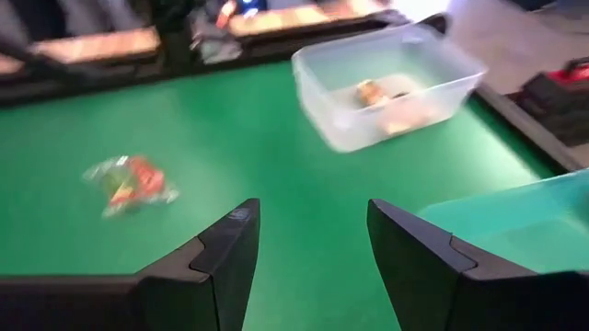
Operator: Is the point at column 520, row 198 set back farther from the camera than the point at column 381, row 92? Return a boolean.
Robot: False
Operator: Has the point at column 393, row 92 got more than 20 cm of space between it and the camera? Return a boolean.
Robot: True
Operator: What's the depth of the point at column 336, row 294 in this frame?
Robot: Around 23.7 cm.
